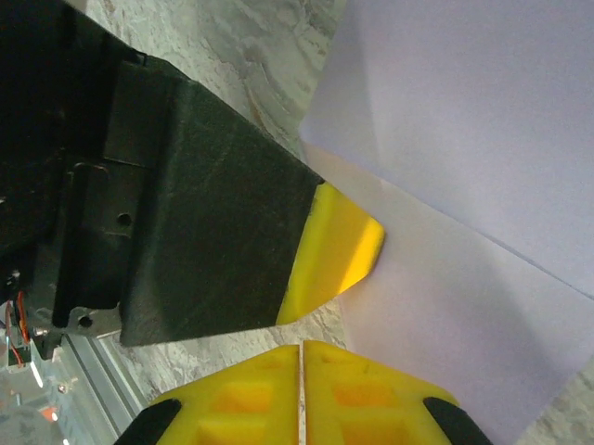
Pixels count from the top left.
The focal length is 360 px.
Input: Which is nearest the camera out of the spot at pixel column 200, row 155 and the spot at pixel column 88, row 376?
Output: the spot at pixel column 200, row 155
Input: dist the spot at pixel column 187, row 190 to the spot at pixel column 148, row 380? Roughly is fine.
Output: 18 cm
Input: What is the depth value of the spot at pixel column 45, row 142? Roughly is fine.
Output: 6 cm
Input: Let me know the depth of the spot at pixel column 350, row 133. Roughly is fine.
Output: 11 cm
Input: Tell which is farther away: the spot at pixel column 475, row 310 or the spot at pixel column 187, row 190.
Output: the spot at pixel column 475, row 310
